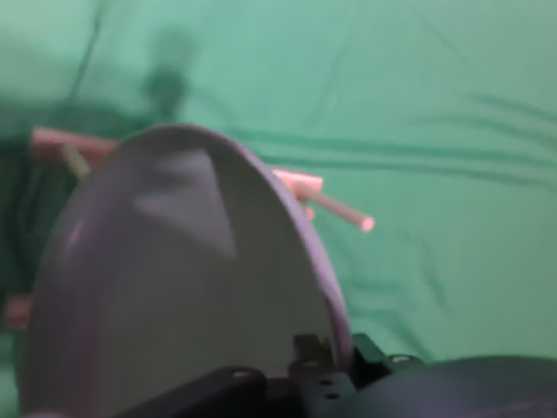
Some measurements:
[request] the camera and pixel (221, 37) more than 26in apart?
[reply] No
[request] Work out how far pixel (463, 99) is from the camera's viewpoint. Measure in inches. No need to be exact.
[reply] 21in
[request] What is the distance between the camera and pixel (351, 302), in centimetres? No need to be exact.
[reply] 55cm
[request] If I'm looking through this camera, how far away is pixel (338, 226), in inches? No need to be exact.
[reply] 21in
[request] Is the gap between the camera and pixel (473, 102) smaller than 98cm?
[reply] Yes
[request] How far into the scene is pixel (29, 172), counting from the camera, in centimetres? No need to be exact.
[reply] 41cm
